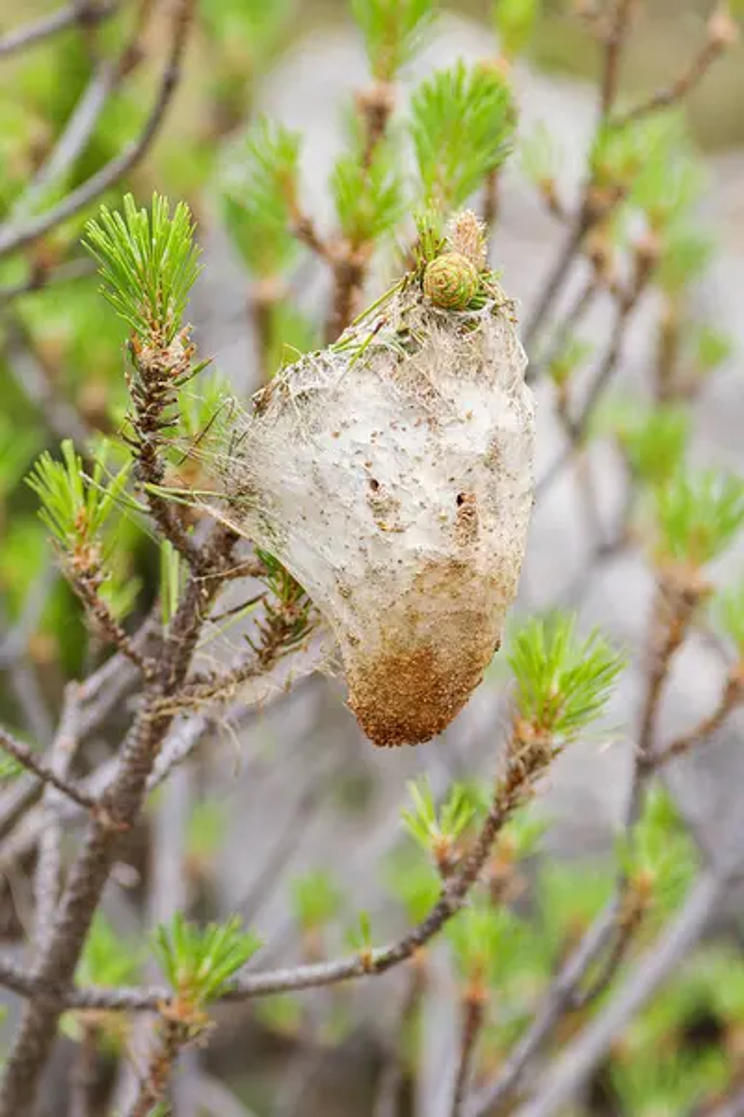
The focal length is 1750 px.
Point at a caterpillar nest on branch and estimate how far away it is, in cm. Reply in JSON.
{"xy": [400, 492], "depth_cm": 70.4}
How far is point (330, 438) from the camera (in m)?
0.72
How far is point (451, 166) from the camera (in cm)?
83.6
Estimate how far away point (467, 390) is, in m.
0.71
